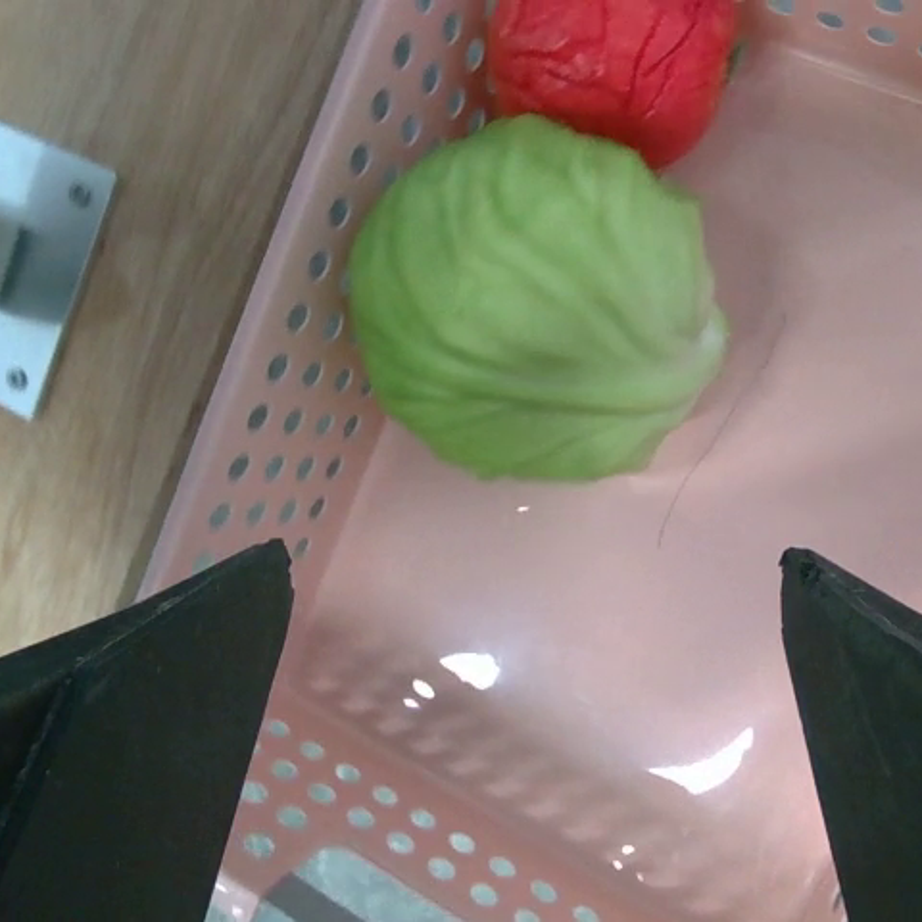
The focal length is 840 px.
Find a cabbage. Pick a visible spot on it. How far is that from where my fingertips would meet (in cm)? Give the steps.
Where the fingertips would meet: pixel (528, 562), depth ≈ 14.9 cm
Cabbage: pixel (536, 315), depth ≈ 18.5 cm
Ahead = object depth - fingertip depth = 18.5 - 14.9 = 3.6 cm
Right of the fingertips ≈ 0.0 cm
Down from the fingertips ≈ -5.0 cm
Straight-line distance = √(ahead² + right² + down²) = √(3.6² + 0.0² + (-5.0)²) = 6.2 cm
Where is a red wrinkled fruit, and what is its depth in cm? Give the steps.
Position in the image: (609, 66)
Edge pixels: (494, 84), (723, 84)
Apparent span = 723 - 494 = 229 px
Real span ≈ 6.1 cm
Distance = focal length · real span / apparent span = 840 · 6.1 / 229 = 22.4 cm
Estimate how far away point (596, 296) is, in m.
0.186
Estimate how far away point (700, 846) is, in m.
0.264
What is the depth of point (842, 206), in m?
0.250
